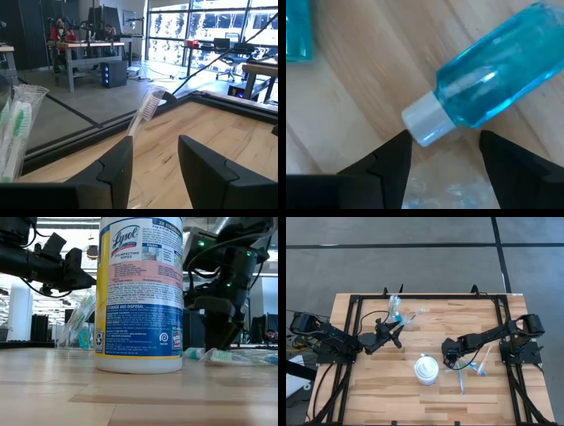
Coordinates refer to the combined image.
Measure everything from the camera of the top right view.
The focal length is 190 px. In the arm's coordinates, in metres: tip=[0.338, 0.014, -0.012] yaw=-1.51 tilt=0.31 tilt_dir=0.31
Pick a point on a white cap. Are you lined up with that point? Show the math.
White cap: at (428, 119)
Where the gripper would land: (447, 136)
Gap right in the image ~ -0.009 m
Gap up in the image ~ 0.013 m
Image right, in the arm's axes = (cos(yaw), sin(yaw)) = (cos(-1.51), sin(-1.51)) = (0.061, -0.998)
Image up, in the arm's axes = (-sin(yaw), cos(yaw)) = (0.998, 0.061)
Move = gap right * image right + gap up * image up = -0.009 * (0.061, -0.998) + 0.013 * (0.998, 0.061) = (0.012, 0.010) m
New position = tip + move = (0.338, 0.014) + (0.012, 0.010) = (0.350, 0.024) m
Length of the move = sqrt(0.012**2 + 0.010**2) = 0.016 m
Lined up (within 0.02 m)? 0.016 < 0.02, so yes
